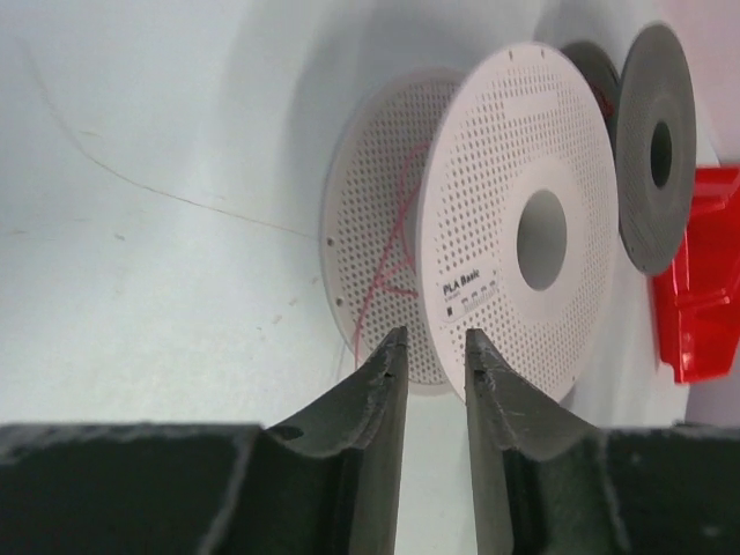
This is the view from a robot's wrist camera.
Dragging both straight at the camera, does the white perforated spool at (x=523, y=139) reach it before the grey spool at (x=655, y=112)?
Yes.
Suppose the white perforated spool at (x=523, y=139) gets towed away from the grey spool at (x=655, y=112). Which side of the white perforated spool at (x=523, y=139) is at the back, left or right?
Right.
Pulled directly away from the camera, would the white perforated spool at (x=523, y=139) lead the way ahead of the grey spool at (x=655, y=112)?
No.
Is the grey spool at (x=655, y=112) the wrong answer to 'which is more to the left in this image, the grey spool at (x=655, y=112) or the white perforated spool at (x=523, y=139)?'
Yes.
